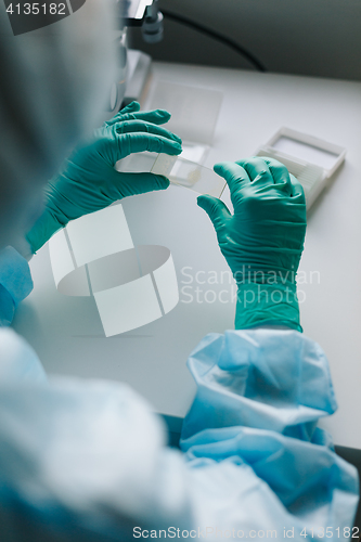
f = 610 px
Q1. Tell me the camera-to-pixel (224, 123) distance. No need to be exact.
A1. ~80 centimeters.

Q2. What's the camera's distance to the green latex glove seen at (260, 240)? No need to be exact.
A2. ~61 centimeters.

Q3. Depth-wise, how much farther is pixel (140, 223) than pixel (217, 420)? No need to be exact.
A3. ~17 centimeters.

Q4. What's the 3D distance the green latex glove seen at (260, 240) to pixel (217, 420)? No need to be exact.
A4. ~19 centimeters.

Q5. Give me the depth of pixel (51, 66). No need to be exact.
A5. ~52 centimeters.

